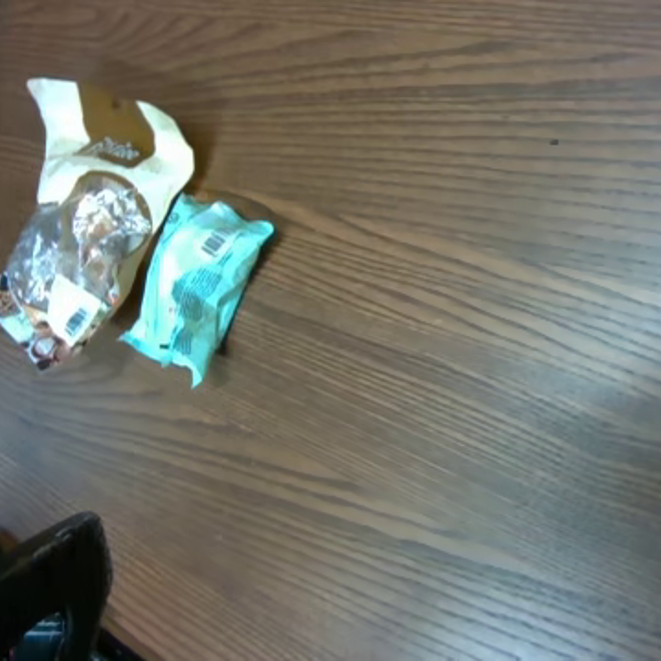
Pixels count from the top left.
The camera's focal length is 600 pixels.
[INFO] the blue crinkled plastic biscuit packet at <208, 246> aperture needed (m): 0.063
